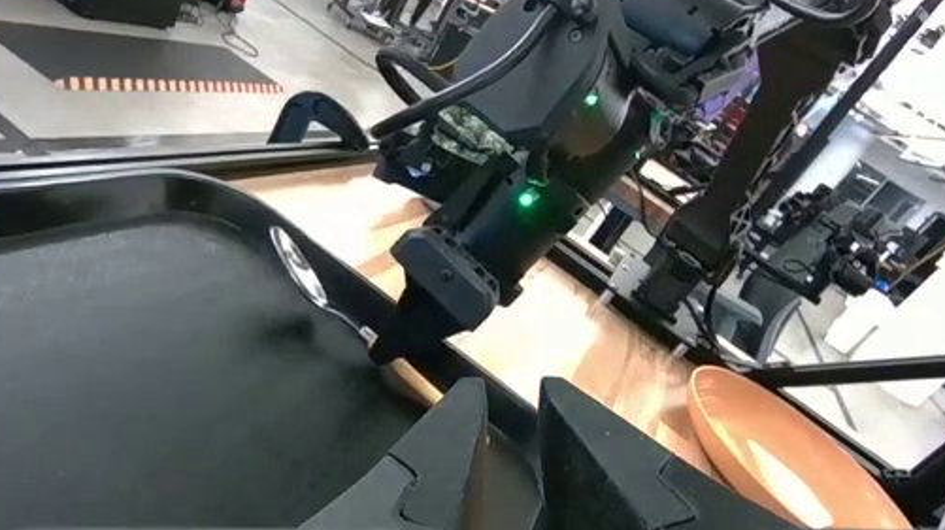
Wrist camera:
Since the tray @ (108, 378) won't move, the spoon @ (304, 278) must go to the left in the image to meet it.
The vertical direction in the picture that takes the spoon @ (304, 278) to the tray @ (108, 378) is down.
Distance to the camera of the spoon @ (304, 278), compared with the tray @ (108, 378): farther.
